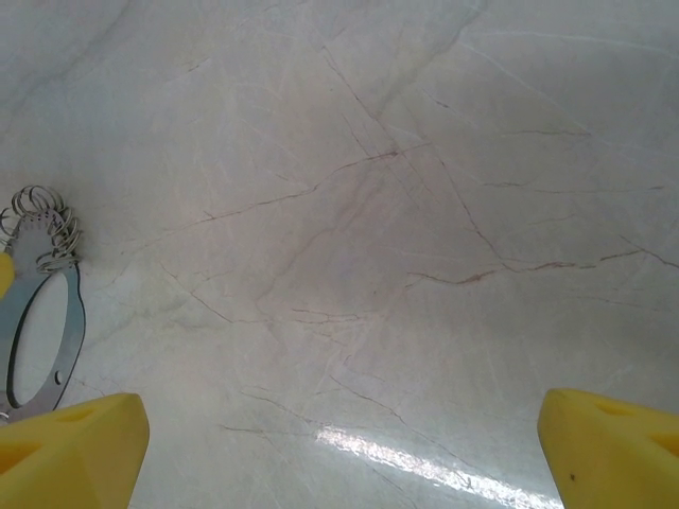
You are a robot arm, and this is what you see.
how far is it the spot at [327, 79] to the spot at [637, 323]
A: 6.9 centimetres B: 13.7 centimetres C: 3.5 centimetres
B
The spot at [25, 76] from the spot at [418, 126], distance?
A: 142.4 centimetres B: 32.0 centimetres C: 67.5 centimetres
B
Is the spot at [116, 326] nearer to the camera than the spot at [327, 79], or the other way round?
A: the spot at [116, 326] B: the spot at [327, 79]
B
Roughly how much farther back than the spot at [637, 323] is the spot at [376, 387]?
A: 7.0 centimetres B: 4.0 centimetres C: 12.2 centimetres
B
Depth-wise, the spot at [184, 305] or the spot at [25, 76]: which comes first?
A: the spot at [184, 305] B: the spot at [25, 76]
A
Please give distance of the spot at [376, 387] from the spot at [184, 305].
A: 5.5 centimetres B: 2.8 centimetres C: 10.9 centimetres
C
